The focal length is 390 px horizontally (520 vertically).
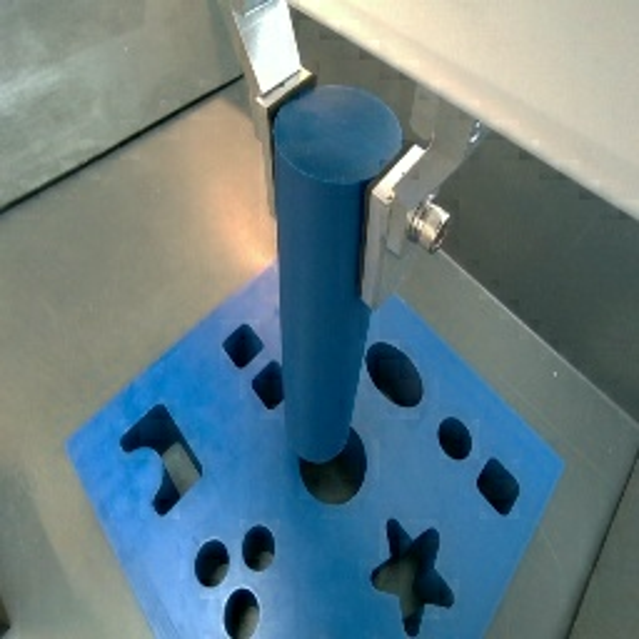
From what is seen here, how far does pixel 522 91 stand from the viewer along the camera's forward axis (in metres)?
0.070

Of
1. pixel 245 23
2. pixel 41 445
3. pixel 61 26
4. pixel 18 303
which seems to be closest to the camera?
pixel 245 23

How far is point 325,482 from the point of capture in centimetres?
28.6

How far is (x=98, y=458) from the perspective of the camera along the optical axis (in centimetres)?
24.0

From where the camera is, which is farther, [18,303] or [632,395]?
[18,303]

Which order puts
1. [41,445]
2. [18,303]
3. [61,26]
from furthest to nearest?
1. [61,26]
2. [18,303]
3. [41,445]

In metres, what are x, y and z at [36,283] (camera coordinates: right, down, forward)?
(-0.257, -0.025, 0.359)

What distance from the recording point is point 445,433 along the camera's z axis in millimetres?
272

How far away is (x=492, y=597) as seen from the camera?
21.5cm

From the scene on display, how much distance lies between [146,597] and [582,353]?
0.363 meters

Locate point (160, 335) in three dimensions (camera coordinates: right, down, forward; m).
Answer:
(-0.132, 0.011, 0.340)

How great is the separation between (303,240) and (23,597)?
269 millimetres

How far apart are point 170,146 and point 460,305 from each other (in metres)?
0.353

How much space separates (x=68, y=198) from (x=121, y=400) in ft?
0.809

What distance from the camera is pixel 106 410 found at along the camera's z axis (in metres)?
0.254

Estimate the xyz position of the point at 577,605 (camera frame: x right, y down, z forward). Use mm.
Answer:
(180, 145, 262)

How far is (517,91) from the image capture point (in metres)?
0.070

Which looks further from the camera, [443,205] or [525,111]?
[443,205]

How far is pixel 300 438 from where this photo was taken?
19.8cm

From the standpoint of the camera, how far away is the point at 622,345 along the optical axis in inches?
12.37

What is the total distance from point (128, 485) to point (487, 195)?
335mm

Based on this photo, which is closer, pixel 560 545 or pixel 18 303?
pixel 560 545

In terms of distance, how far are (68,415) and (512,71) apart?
33.8 centimetres
